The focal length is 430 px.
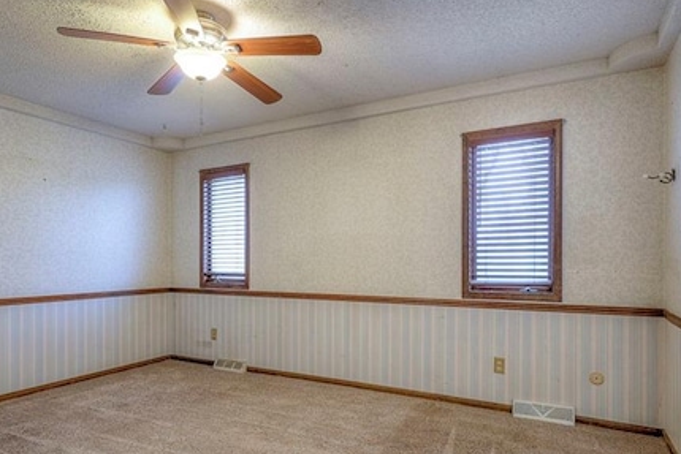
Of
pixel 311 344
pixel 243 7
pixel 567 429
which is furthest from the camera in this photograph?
pixel 311 344

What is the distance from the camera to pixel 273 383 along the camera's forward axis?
4.04 metres

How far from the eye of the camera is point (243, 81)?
2.71m

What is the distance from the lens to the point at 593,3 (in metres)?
2.47

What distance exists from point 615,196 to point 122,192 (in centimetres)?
467

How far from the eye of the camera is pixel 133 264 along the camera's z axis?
4.80 metres

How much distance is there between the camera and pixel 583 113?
3239mm

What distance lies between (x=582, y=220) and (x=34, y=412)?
4.44 meters

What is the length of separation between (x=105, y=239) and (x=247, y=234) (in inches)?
59.3

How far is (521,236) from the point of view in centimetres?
339

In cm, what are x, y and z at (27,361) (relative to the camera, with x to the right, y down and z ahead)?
(-283, 122, 372)

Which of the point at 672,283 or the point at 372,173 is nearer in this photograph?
the point at 672,283

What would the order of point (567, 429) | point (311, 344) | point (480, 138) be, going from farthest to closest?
1. point (311, 344)
2. point (480, 138)
3. point (567, 429)

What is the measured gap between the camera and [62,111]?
4.10m

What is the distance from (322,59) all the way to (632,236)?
8.26 feet

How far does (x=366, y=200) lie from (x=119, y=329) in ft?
9.96

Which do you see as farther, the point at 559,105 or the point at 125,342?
the point at 125,342

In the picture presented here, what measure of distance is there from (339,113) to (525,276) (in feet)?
7.25

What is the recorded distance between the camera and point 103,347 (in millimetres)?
4365

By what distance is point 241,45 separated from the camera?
2283 mm

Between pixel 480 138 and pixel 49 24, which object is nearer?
pixel 49 24

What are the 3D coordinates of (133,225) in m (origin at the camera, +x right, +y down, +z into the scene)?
(-2.36, -0.01, 4.82)

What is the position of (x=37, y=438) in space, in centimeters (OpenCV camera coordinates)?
(-202, 141, 270)
